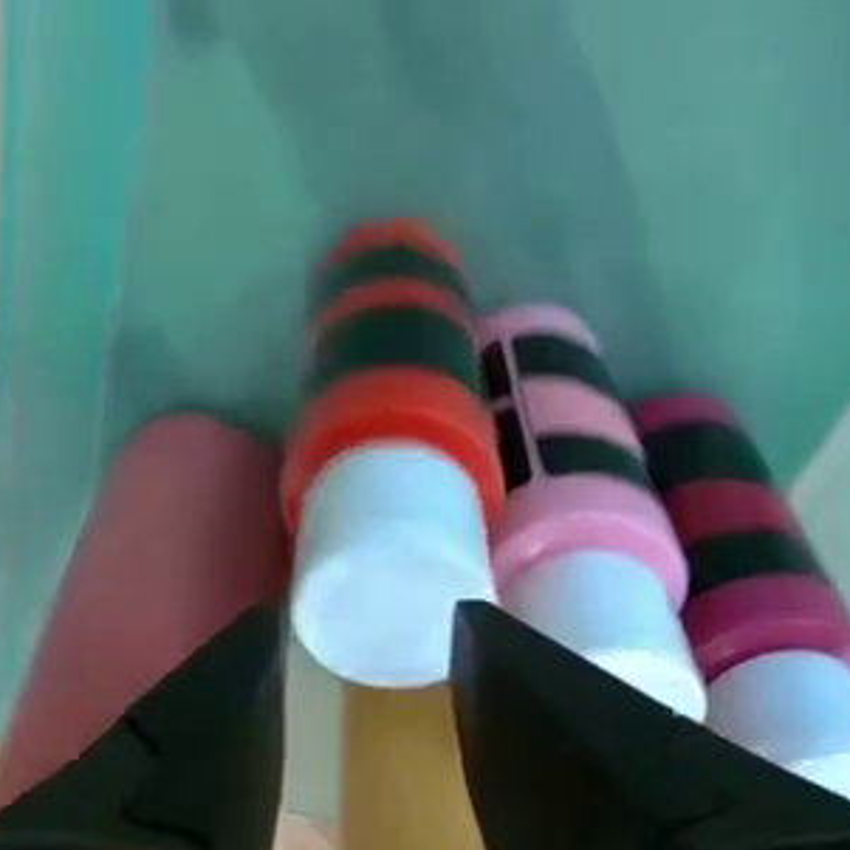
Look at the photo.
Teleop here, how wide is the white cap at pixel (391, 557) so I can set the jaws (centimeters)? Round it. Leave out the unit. 2
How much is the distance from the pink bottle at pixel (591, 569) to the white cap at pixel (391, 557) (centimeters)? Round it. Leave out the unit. 5
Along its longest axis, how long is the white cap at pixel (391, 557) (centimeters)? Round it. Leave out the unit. 3
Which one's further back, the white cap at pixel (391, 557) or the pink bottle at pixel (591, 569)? pink bottle
